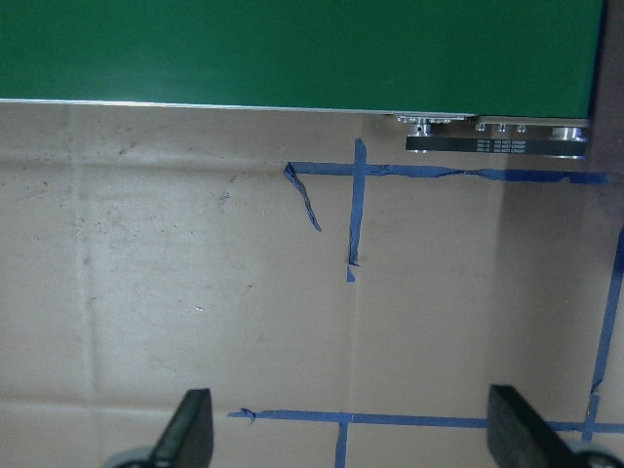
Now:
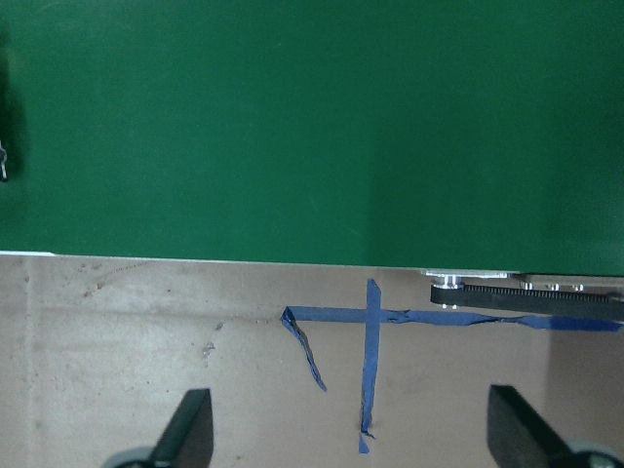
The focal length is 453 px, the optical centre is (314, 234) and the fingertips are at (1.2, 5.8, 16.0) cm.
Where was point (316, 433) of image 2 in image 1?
[312, 265]
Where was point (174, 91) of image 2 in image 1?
out of view
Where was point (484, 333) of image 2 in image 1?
[449, 184]
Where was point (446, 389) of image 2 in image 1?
[417, 229]
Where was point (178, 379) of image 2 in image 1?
[201, 223]
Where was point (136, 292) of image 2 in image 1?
[163, 150]
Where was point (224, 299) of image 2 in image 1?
[237, 156]
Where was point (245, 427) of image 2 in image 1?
[255, 261]
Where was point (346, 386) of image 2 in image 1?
[337, 227]
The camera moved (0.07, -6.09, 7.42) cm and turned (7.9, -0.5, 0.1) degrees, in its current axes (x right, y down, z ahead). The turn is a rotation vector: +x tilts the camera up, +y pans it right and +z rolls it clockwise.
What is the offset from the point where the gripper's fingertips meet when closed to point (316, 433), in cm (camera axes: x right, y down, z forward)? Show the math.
Same point in image 1: (312, 265)
Lens distortion: small
With the camera's turn undone = (312, 265) rotated by (-7.9, 0.5, -0.1) degrees = (316, 329)
Shift in y = 329 − 433 = -104 px
Pixels from centre = 329 − 234 = 95 px
Depth = (focal length × move down − pixels from centre × move ahead) ÷ shift = (453 × (-6.09) − 95 × 7.42) ÷ (-104) = (-2758.77 − 704.9) ÷ (-104) = -3463.67 ÷ (-104) = 33.3 cm
Right of the camera = (x − centre x) × depth ÷ focal length = (316 − 314) × 33.3 ÷ 453 = 0.1 cm
Down from the camera = (y − centre y) × depth ÷ focal length = (433 − 234) × 33.3 ÷ 453 = 14.6 cm
From the fingertips = (right, down, depth) − fingertips = (0.1, 14.6, 33.3) − (1.2, 5.8, 16.0) = (-1.1, 8.8, 17.3) cm
Is that point where the fingertips would close? no
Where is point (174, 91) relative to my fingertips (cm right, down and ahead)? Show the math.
Same point in image 1: out of view, so can't triangulate
Depth ≈ 25.1 cm
Right of the camera = (x − centre x) × depth ÷ focal length = (174 − 314) × 25.1 ÷ 453 = -7.8 cm
Down from the camera = (y − centre y) × depth ÷ focal length = (91 − 234) × 25.1 ÷ 453 = -7.9 cm
From the fingertips = (right, down, depth) − fingertips = (-7.8, -7.9, 25.1) − (1.2, 5.8, 16.0) = (-9.0, -13.7, 9.1) cm
Is that point where the fingertips would close? no
